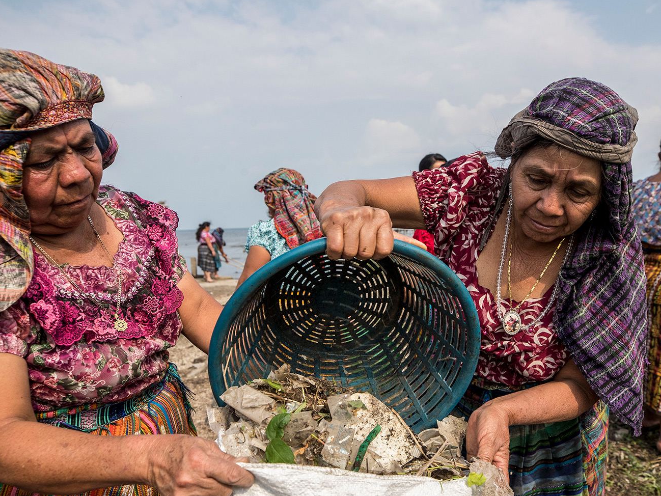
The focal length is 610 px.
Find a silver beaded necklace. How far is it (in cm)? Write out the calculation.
Position in the image: (514, 312)
Endpoints: (508, 184), (521, 331)
Size in the image = √((521 − 508)² + (331 − 184)²) = 148 px
Actual size ≈ 24.7 cm
Depth = focal length × actual size ÷ size in the image = 610 × 24.7 ÷ 148 = 101.8 cm
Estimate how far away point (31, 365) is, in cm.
80.2
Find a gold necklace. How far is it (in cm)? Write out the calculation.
Position in the image: (118, 280)
Endpoints: (31, 236), (128, 327)
Size in the image = √((128 − 31)² + (327 − 236)²) = 133 px
Actual size ≈ 19.2 cm
Depth = focal length × actual size ÷ size in the image = 610 × 19.2 ÷ 133 = 88.1 cm
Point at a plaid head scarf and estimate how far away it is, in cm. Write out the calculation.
Position in the image: (600, 240)
Endpoints: (572, 78), (635, 433)
Size in the image = √((635 − 572)² + (433 − 78)²) = 361 px
Actual size ≈ 57.7 cm
Depth = focal length × actual size ÷ size in the image = 610 × 57.7 ÷ 361 = 97.5 cm
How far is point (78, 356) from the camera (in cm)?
82.4
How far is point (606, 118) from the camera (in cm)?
89.8
